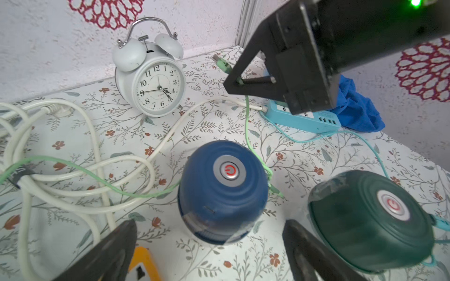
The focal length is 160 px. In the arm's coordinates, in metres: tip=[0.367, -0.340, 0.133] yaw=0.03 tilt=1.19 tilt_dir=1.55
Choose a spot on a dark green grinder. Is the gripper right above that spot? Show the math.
Dark green grinder: at (369, 226)
Going straight down, the gripper lands at: (201, 256)
Error right in the picture ~ 0.136 m
Error up in the picture ~ 0.012 m
Picture right, in the arm's axes = (cos(yaw), sin(yaw)) = (cos(0.03), sin(0.03)) = (1.000, 0.030)
Picture up, in the arm's axes = (-sin(yaw), cos(yaw)) = (-0.030, 1.000)
Move = error right * picture right + error up * picture up = 0.136 * (1.000, 0.030) + 0.012 * (-0.030, 1.000) = (0.136, 0.016) m
Target = tip + move = (0.367, -0.340) + (0.136, 0.016) = (0.503, -0.324) m
Length of the move = sqrt(0.136**2 + 0.016**2) = 0.137 m
Lined up (within 0.02 m)? 0.137 >= 0.02, so no
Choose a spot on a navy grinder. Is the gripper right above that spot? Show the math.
Navy grinder: at (223, 192)
Going straight down, the gripper lands at: (201, 256)
Error right in the picture ~ 0.008 m
Error up in the picture ~ 0.028 m
Picture right, in the arm's axes = (cos(yaw), sin(yaw)) = (cos(0.03), sin(0.03)) = (1.000, 0.030)
Picture up, in the arm's axes = (-sin(yaw), cos(yaw)) = (-0.030, 1.000)
Move = error right * picture right + error up * picture up = 0.008 * (1.000, 0.030) + 0.028 * (-0.030, 1.000) = (0.007, 0.028) m
Target = tip + move = (0.367, -0.340) + (0.007, 0.028) = (0.374, -0.312) m
Length of the move = sqrt(0.007**2 + 0.028**2) = 0.029 m
Lined up (within 0.02 m)? 0.029 >= 0.02, so no
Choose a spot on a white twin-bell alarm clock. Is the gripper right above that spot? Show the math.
White twin-bell alarm clock: at (150, 80)
Going straight down, the gripper lands at: (201, 256)
Error right in the picture ~ -0.094 m
Error up in the picture ~ 0.198 m
Picture right, in the arm's axes = (cos(yaw), sin(yaw)) = (cos(0.03), sin(0.03)) = (1.000, 0.030)
Picture up, in the arm's axes = (-sin(yaw), cos(yaw)) = (-0.030, 1.000)
Move = error right * picture right + error up * picture up = -0.094 * (1.000, 0.030) + 0.198 * (-0.030, 1.000) = (-0.100, 0.195) m
Target = tip + move = (0.367, -0.340) + (-0.100, 0.195) = (0.267, -0.145) m
Length of the move = sqrt((-0.100)**2 + 0.195**2) = 0.219 m
Lined up (within 0.02 m)? 0.219 >= 0.02, so no
